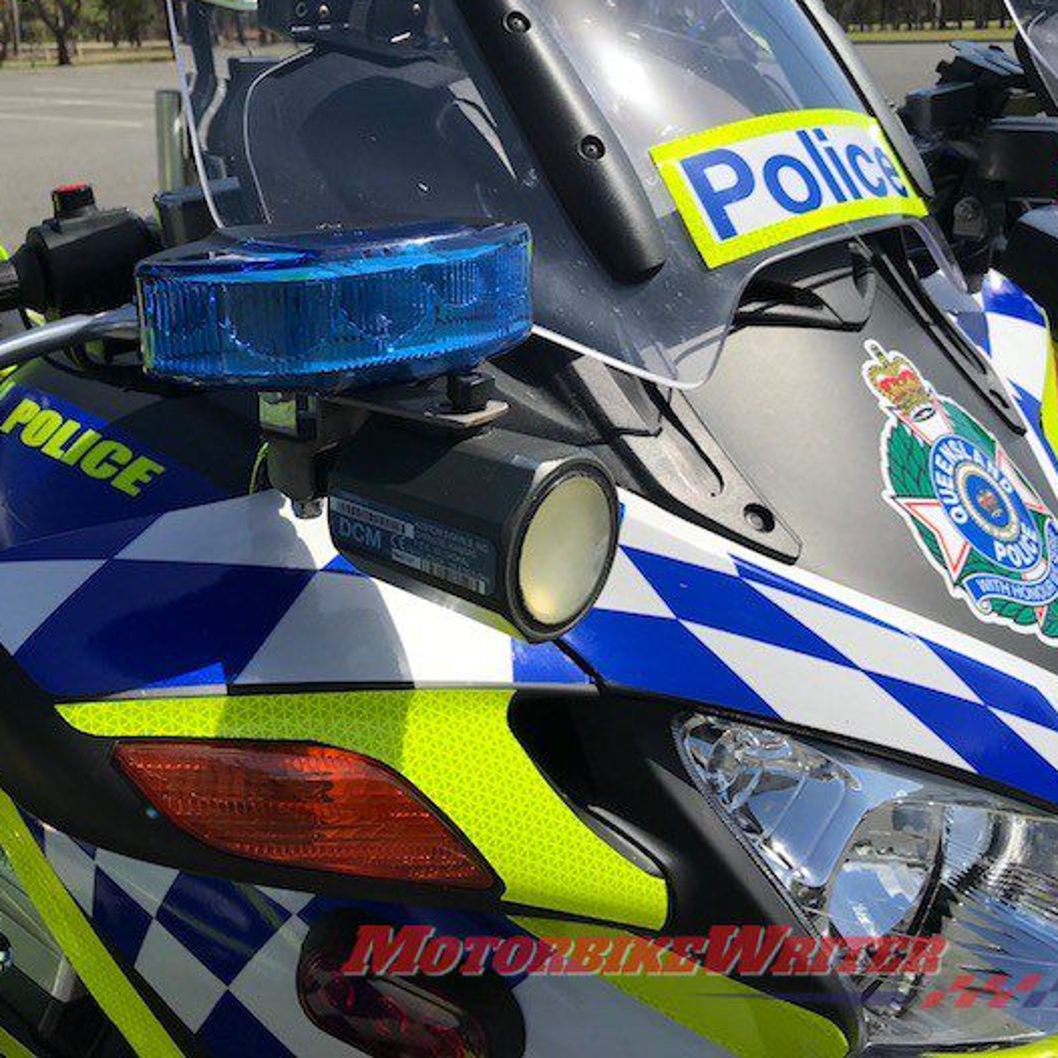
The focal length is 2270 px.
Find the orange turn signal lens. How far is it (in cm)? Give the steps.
Pixel: (302, 809)
Edge pixels: (113, 757), (491, 873)
Span in the image = sqrt((491 - 113)**2 + (873 - 757)**2) = 395 px
True span ~ 17.7 cm
Distance from the camera = focal length * true span / span in the image = 2270 * 17.7 / 395 = 101.7 cm
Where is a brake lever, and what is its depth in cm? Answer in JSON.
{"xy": [13, 357], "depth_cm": 113.2}
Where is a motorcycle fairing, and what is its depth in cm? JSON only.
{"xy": [642, 634], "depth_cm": 103.1}
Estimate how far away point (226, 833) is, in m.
1.023
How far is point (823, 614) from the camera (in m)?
1.057
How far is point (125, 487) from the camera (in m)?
1.231
